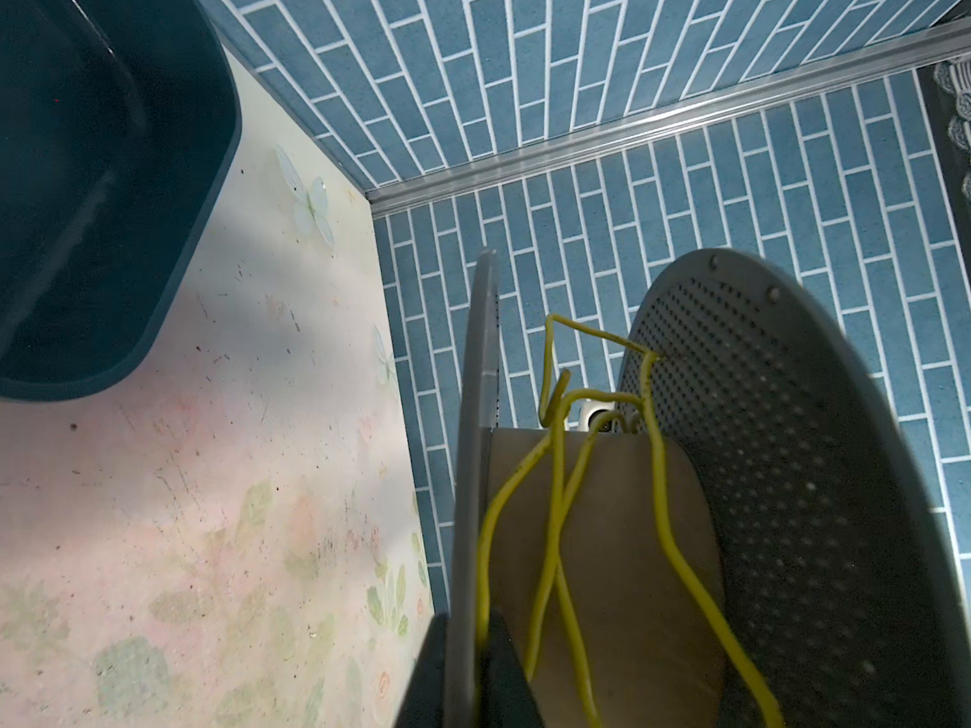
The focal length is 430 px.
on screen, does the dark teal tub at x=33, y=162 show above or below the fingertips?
above

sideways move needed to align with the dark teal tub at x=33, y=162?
left: 203 millimetres

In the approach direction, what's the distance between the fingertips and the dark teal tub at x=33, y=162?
171 millimetres

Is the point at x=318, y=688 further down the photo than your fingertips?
yes

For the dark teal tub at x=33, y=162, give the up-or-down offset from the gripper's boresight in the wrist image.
up: 84 millimetres

